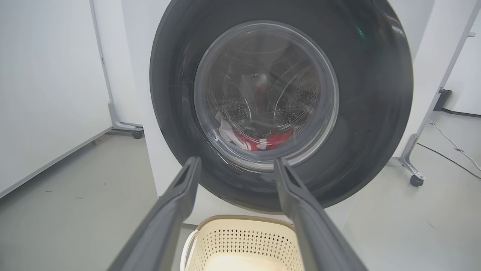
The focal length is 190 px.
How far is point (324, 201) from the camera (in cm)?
36.9
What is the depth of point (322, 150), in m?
0.408
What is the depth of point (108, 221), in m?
0.656
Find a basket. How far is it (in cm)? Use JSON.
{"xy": [239, 243], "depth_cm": 55.7}
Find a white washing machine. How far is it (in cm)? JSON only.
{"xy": [274, 78], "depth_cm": 42.5}
